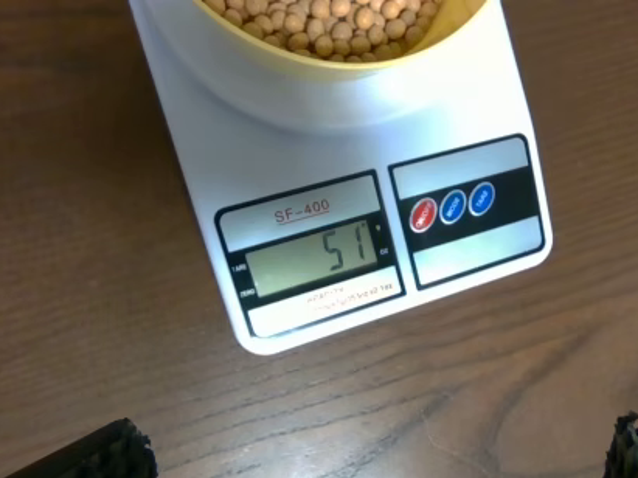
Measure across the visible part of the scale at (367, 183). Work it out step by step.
Real span: about 15.0 cm
Opposite edges: (187, 181), (519, 78)
Span in pixels = sqrt((519 - 187)^2 + (181 - 78)^2) = 348 px
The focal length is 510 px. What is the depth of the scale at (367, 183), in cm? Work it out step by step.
Depth = focal length * real span / span in pixels = 510 * 15.0 / 348 = 22.0 cm
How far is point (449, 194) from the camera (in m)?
0.22
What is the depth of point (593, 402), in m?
0.27
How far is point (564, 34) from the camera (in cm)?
25.8
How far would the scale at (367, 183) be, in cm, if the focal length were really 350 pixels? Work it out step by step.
Depth = focal length * real span / span in pixels = 350 * 15.0 / 348 = 15.1 cm
